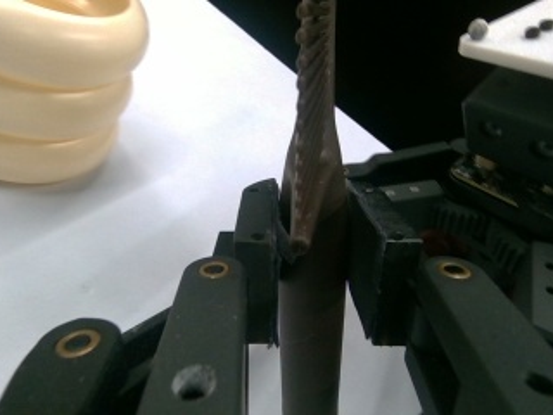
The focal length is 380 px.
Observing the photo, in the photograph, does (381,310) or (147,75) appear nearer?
(381,310)

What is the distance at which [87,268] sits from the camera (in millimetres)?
192

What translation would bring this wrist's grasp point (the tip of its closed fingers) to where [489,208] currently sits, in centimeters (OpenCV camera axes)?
(7.7, -0.2, 3.9)

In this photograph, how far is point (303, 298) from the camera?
0.09 metres

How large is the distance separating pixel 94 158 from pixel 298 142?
6.86 inches

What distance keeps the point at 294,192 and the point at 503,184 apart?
110mm

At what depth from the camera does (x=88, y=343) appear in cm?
6.0

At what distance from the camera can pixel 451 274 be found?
7.4 centimetres

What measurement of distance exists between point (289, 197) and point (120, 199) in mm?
173

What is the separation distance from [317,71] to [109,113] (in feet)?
0.50

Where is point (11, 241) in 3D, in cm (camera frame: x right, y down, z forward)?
(-13.0, 1.7, 18.1)

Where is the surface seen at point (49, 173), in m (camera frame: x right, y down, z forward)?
(-0.122, -0.018, 0.198)

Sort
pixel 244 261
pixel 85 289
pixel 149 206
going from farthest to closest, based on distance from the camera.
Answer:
pixel 149 206, pixel 85 289, pixel 244 261

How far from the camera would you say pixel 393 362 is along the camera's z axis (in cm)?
25.8

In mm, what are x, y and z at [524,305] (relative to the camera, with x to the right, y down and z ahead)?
(75, 30, 114)

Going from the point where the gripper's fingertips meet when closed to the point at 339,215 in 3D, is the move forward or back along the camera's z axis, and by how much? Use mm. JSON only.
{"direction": "back", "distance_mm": 21}

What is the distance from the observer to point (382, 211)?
0.09 meters

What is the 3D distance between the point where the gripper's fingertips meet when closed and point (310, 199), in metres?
0.03

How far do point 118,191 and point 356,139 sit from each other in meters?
0.31

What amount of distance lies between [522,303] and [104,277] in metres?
0.18

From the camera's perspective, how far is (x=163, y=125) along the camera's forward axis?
0.30 m

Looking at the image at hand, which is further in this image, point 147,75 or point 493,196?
point 147,75

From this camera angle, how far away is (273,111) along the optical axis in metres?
0.40

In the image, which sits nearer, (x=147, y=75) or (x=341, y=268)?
(x=341, y=268)

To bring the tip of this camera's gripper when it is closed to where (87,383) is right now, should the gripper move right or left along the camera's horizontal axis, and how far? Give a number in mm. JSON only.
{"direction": "left", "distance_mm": 34}

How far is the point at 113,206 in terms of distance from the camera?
22.4 cm

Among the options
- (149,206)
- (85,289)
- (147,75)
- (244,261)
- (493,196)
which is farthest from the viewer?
(147,75)
